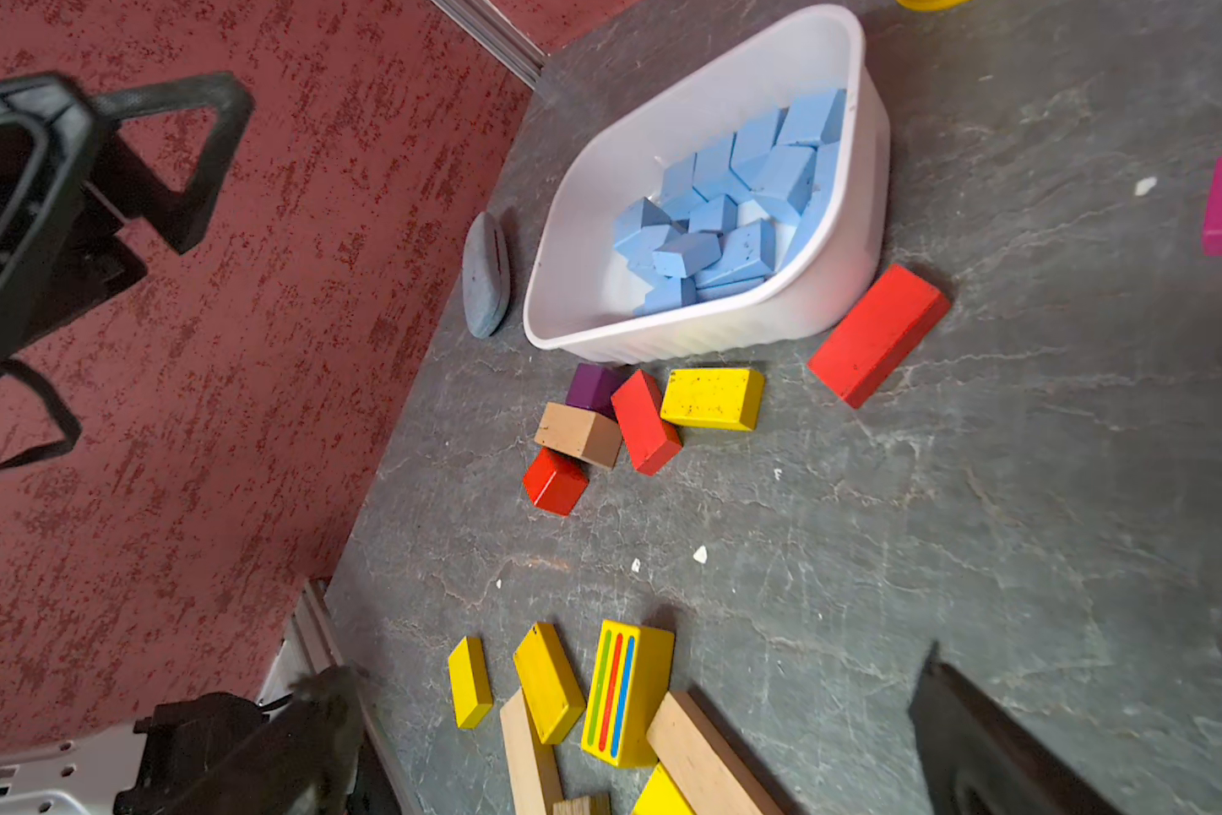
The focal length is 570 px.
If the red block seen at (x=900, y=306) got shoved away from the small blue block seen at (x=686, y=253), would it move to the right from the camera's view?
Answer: yes
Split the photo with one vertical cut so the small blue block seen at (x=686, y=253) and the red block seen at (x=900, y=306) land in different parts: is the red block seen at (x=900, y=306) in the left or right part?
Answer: right
